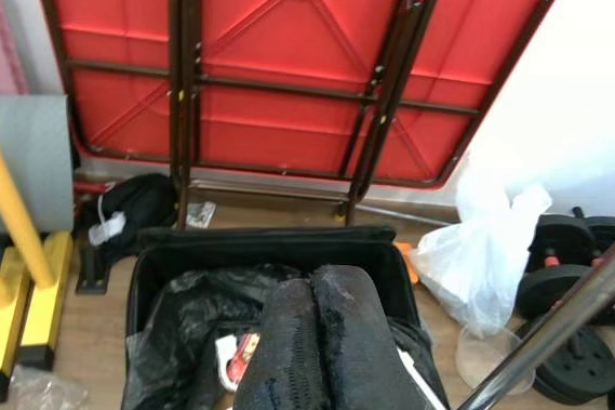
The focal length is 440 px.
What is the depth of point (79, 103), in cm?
85.3
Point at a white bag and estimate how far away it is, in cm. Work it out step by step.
Pixel: (470, 262)
Endpoints: (450, 314), (497, 180)
Size in pixels = √((497 − 450)² + (314 − 180)²) = 142 px
Physical size ≈ 33.2 cm
Distance = focal length × physical size / size in pixels = 440 × 33.2 / 142 = 102.9 cm
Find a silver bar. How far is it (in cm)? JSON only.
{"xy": [602, 285], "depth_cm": 25.0}
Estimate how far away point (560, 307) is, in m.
0.281
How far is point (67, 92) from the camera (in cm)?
82.1
